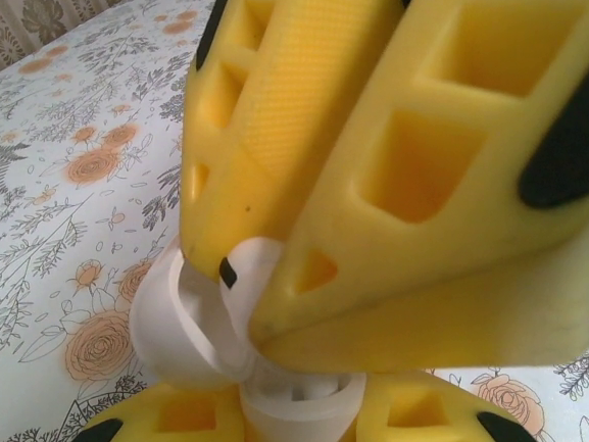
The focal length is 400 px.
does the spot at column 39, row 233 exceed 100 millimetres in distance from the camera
Yes.
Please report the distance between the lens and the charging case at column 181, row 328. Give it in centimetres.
5.2
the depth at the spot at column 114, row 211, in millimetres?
284
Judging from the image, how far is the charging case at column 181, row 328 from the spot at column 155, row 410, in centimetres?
2.1
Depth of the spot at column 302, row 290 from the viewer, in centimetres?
4.5
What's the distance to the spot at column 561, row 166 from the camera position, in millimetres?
28
